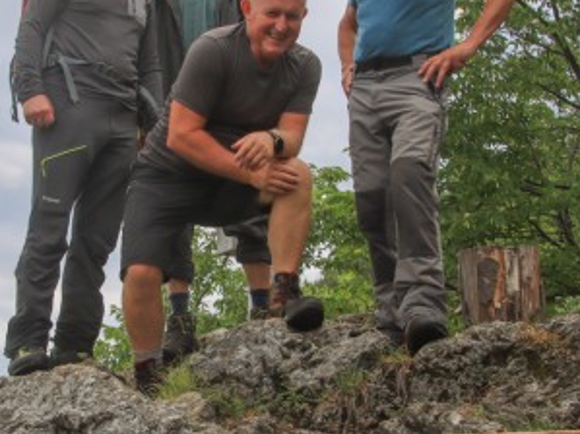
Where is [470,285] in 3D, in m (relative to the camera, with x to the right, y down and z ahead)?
(1.20, 0.46, 7.80)

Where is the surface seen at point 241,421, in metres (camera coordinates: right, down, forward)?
(-0.28, 1.17, 6.71)

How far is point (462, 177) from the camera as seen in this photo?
1636 cm

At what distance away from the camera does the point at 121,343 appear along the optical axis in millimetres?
21177

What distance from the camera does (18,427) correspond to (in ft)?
19.6

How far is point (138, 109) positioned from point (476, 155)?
9186 mm

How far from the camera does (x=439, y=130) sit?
6745 millimetres

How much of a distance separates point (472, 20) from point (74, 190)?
11.4 meters

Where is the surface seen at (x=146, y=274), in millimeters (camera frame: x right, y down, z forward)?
(-863, 344, 7004)

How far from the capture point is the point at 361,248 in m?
19.0

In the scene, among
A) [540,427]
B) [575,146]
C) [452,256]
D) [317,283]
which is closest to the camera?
[540,427]

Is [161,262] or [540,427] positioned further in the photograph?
[161,262]

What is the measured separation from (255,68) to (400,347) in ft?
6.20

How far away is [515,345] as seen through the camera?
678 cm

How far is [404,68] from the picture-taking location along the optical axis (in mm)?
6888

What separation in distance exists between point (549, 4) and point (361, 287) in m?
6.54

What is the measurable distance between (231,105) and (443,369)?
2007 mm

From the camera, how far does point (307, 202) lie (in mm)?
7180

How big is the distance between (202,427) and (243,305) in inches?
601

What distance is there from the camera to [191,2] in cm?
836

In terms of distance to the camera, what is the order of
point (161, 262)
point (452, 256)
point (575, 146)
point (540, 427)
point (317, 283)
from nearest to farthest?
point (540, 427) → point (161, 262) → point (452, 256) → point (575, 146) → point (317, 283)

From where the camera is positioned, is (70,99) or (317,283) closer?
(70,99)
